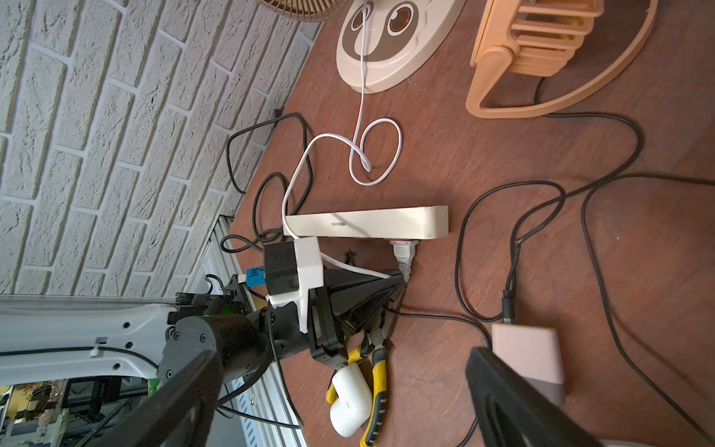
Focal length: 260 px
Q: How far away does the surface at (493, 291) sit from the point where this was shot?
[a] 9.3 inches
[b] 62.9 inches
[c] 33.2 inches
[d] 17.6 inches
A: a
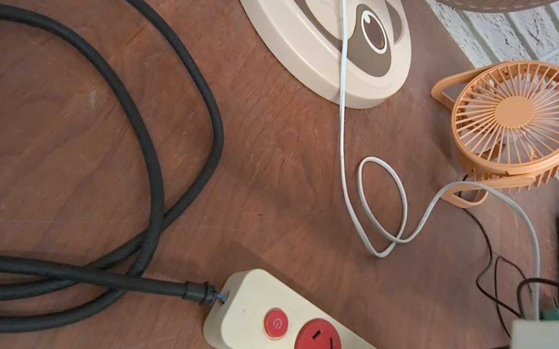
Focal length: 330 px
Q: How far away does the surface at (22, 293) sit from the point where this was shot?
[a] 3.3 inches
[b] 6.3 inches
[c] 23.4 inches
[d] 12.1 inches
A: b
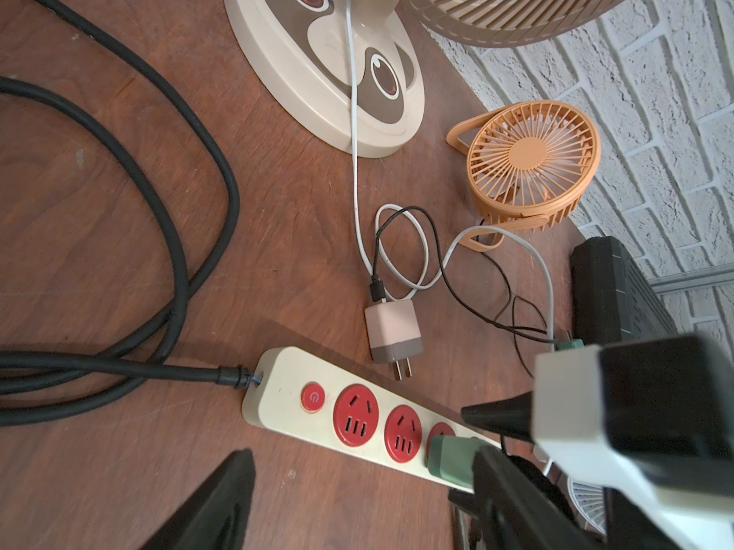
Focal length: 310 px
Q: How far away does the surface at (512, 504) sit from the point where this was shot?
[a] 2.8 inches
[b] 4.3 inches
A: a
